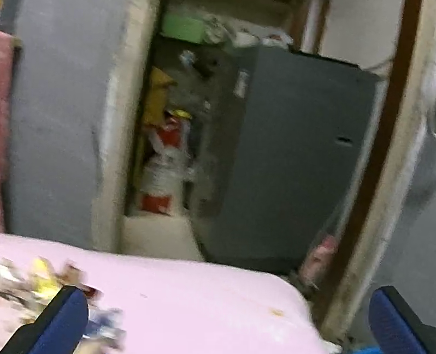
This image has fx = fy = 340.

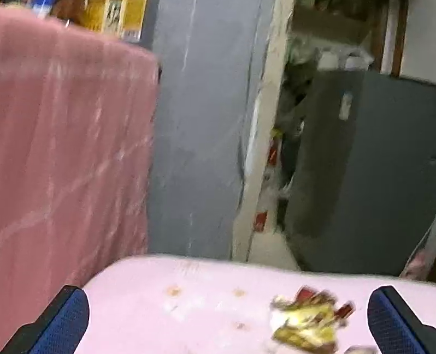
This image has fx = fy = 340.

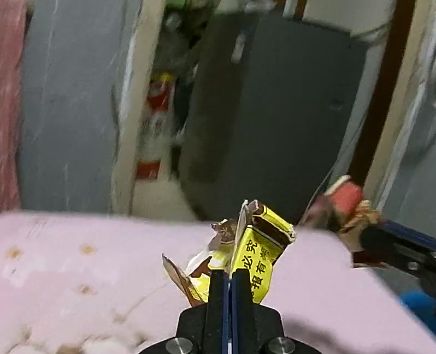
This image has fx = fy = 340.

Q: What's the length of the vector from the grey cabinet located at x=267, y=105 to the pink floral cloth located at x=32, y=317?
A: 1.02 m.
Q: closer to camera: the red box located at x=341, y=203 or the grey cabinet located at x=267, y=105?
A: The red box.
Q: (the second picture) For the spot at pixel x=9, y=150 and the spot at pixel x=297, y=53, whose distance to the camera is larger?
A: The spot at pixel x=297, y=53.
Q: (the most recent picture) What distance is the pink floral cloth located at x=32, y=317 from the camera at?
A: 0.20 m.
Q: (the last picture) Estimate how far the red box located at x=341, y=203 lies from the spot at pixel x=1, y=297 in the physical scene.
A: 0.25 m.
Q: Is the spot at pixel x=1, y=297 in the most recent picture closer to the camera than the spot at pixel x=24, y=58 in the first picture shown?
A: Yes.
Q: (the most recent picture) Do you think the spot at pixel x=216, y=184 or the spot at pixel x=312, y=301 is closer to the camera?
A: The spot at pixel x=312, y=301.
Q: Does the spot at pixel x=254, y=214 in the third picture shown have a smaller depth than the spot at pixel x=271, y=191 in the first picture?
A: Yes.
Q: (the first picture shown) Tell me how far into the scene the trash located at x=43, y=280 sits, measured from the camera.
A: 0.24 m.
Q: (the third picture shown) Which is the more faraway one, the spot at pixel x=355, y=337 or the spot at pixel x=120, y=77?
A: The spot at pixel x=120, y=77.
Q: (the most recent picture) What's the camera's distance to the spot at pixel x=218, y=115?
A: 1.23 m.
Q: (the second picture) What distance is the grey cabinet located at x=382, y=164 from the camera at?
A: 1.09 m.
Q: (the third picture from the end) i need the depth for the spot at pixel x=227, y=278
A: 0.37 m.
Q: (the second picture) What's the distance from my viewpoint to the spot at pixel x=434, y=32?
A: 1.28 m.
